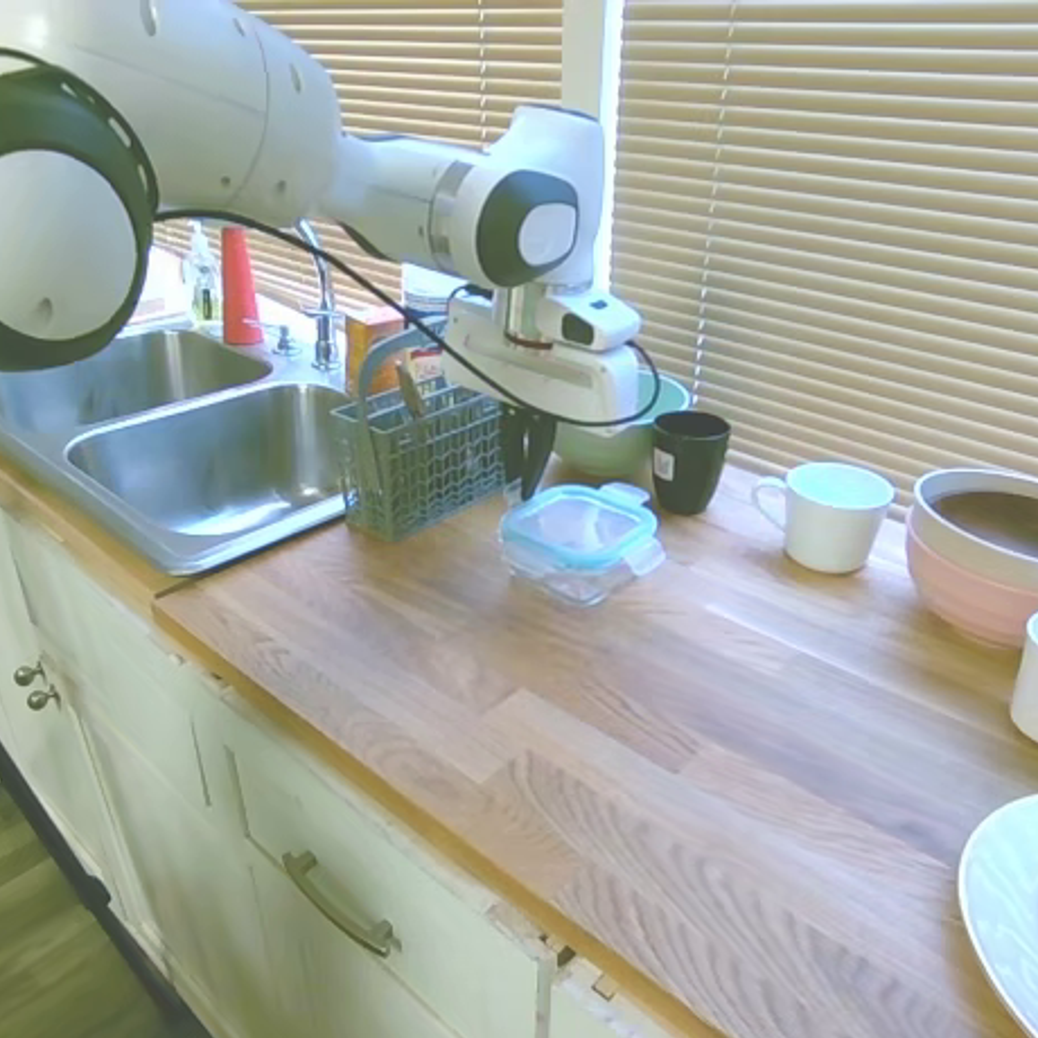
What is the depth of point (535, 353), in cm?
78.3
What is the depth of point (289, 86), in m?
0.438
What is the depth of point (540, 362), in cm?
78.4
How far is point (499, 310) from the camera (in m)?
0.758
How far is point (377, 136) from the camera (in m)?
0.688
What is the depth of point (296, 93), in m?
0.442
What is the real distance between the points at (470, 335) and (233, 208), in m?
0.380
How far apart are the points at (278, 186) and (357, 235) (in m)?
0.248
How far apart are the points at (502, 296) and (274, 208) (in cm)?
30.5
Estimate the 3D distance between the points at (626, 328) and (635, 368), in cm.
3.8
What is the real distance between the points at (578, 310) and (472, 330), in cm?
12.8
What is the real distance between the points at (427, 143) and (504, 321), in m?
0.155
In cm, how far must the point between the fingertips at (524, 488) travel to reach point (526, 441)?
5.8
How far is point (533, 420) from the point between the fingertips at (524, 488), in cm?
8.1
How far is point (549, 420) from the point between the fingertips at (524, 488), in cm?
8.9
